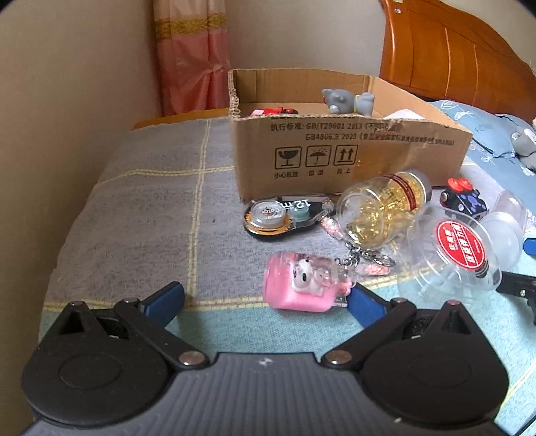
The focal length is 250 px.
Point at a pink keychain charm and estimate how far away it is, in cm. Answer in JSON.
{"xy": [298, 280], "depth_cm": 12.7}
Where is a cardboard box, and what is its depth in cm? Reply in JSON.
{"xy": [310, 152], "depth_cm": 18.1}
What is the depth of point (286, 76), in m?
0.348
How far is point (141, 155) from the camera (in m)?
0.273
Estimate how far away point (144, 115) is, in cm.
56.4
